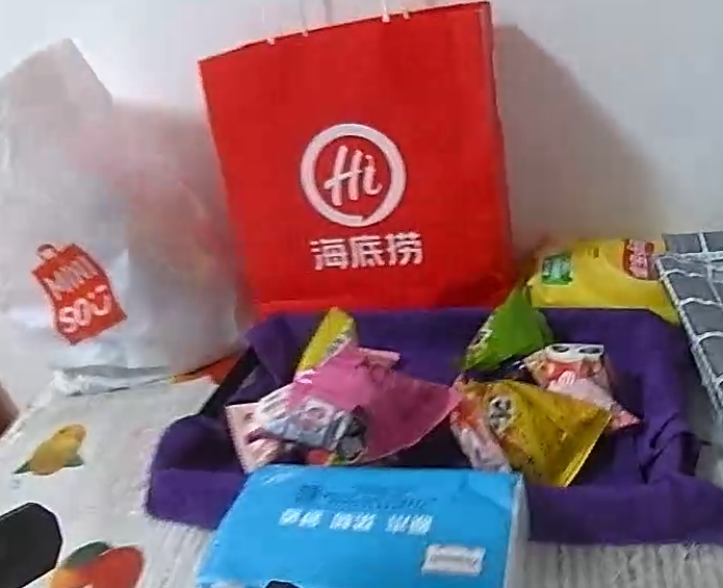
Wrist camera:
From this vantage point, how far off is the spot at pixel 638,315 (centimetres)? 45.9 centimetres
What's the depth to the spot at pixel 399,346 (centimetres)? 53.3 centimetres
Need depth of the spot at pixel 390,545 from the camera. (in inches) 10.9 inches
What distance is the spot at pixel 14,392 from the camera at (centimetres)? 88.5 centimetres
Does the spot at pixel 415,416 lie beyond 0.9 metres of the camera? No
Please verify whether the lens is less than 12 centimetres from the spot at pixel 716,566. No
